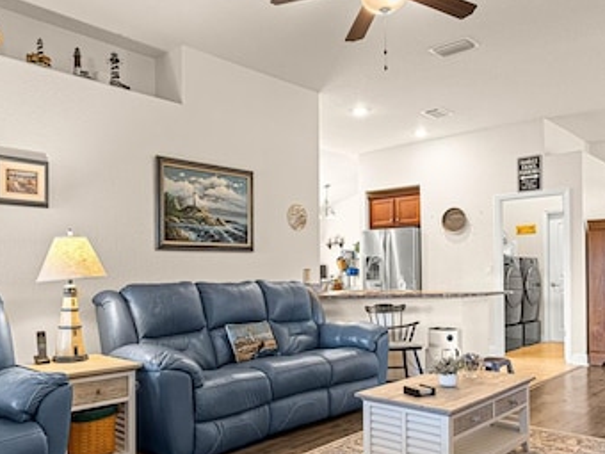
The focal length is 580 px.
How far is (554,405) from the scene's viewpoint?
4681mm

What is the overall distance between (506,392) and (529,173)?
14.5ft

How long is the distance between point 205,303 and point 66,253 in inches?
44.9

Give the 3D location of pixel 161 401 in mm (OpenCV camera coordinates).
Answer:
(-789, 972, 3111)

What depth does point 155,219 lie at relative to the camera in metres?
4.35

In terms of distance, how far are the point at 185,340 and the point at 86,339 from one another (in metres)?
0.71

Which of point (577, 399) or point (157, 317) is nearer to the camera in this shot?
point (157, 317)

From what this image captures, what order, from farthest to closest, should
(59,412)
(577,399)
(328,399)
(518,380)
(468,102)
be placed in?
1. (468,102)
2. (577,399)
3. (328,399)
4. (518,380)
5. (59,412)

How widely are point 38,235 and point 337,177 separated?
22.1 feet

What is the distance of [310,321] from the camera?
4.76 m

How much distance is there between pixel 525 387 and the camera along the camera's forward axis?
132 inches

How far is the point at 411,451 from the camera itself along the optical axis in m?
2.81

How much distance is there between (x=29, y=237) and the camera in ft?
11.9

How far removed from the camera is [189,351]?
3785 mm

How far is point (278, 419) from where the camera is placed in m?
3.63

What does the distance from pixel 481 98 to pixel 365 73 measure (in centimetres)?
151

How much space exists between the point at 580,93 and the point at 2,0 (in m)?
5.26

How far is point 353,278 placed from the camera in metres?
7.60

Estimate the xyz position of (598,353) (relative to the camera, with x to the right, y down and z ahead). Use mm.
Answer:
(3337, 1441, 6605)

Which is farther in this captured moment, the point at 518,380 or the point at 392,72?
the point at 392,72

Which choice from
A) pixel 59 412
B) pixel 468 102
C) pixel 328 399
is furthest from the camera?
pixel 468 102

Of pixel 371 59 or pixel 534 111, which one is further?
pixel 534 111

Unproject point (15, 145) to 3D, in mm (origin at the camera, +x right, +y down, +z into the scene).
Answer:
(-1829, -516, 3600)
